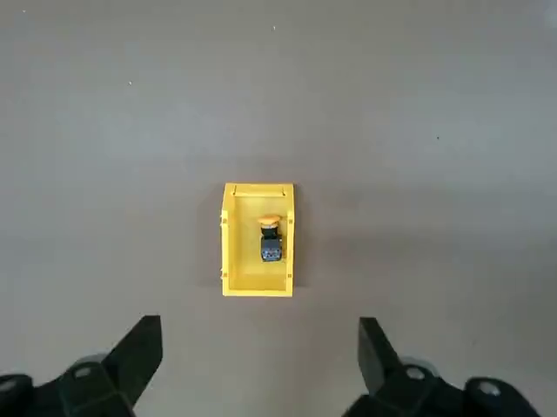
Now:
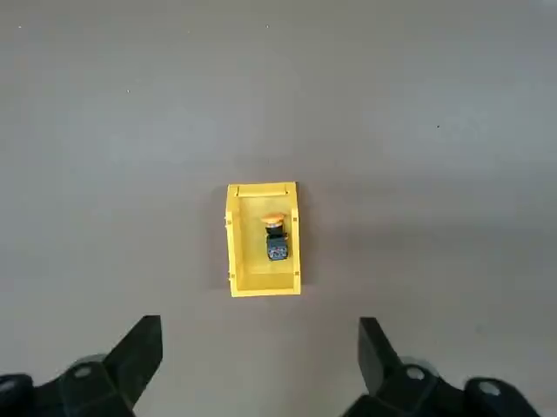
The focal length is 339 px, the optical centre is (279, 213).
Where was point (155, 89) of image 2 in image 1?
[154, 84]
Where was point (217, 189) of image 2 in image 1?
[213, 188]
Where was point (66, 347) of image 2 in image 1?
[55, 342]
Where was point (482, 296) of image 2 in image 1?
[474, 304]
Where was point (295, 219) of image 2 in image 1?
[291, 221]
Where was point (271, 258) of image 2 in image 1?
[264, 259]
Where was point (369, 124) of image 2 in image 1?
[368, 129]
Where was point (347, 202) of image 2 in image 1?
[343, 206]
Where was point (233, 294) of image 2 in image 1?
[225, 294]
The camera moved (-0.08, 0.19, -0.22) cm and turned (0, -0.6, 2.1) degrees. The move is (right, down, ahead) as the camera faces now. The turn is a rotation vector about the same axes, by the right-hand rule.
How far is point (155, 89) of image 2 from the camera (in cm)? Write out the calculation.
In image 1: (154, 84)
Lens distortion: small
Without the rotation = (154, 84) rotated by (0, 0.6, -2.1) degrees = (153, 89)
Disparity in x = 153 - 155 = -2 px, too small to triangulate
Depth by eye ~ 56.6 cm
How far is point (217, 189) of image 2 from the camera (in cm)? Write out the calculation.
In image 1: (213, 188)
Lens distortion: small
Without the rotation = (213, 188) rotated by (0, 0.6, -2.1) degrees = (216, 190)
Disparity in x = 216 - 217 = -1 px, too small to triangulate
Depth by eye ~ 59.5 cm
